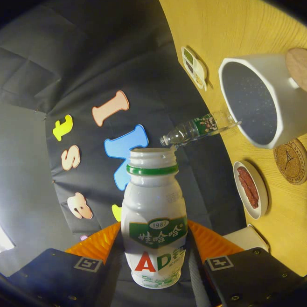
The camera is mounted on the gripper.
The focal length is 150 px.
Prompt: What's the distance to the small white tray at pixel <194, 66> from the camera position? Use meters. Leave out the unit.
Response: 0.414

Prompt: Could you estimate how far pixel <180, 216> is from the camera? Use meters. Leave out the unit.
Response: 0.100

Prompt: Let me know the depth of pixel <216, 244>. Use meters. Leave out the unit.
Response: 0.081

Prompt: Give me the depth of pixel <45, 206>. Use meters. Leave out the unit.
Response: 1.025

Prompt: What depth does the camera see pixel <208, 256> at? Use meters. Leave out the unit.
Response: 0.068

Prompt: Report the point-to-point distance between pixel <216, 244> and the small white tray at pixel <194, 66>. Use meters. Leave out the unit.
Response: 0.527

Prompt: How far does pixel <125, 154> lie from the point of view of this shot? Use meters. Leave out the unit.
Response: 0.800

